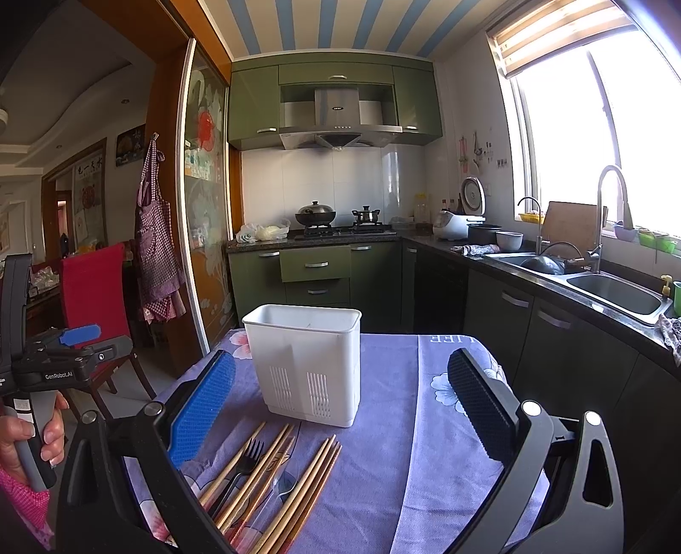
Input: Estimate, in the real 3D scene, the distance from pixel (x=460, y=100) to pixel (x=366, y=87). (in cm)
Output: 77.5 cm
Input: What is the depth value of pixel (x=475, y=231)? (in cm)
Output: 122.3 cm
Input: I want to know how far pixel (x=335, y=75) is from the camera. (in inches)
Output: 63.4 in
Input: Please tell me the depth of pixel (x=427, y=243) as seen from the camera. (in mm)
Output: 1441 mm
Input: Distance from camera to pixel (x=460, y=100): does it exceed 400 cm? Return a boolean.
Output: false
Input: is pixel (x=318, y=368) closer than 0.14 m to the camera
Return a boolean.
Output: false
